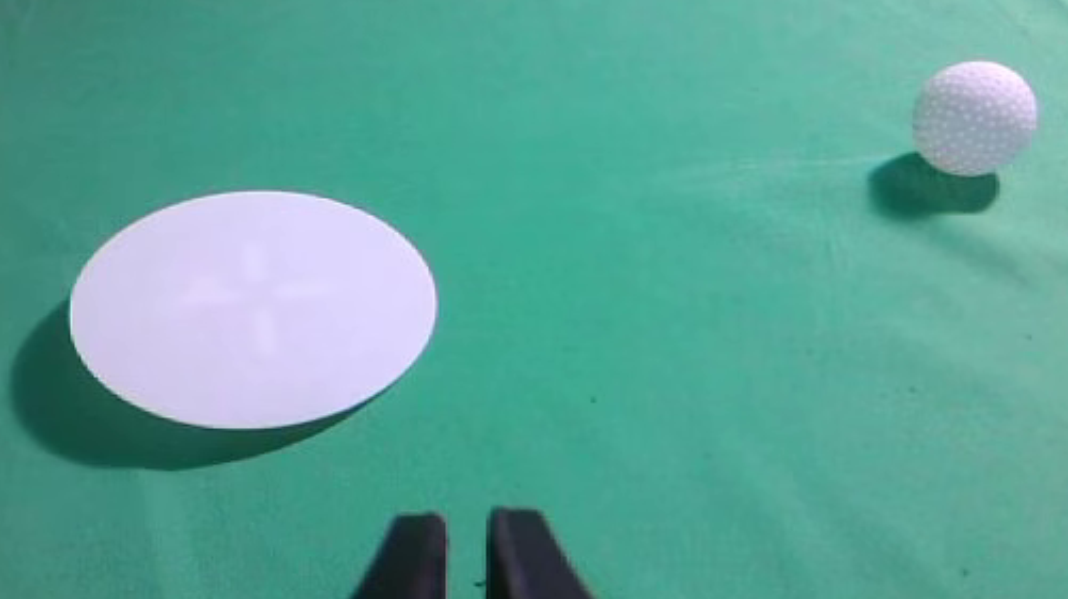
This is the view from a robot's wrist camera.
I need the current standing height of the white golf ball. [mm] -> 40 millimetres
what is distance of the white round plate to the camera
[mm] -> 343 millimetres
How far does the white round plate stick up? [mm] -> 15 millimetres
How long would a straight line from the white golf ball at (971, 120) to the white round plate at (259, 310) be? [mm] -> 244 millimetres
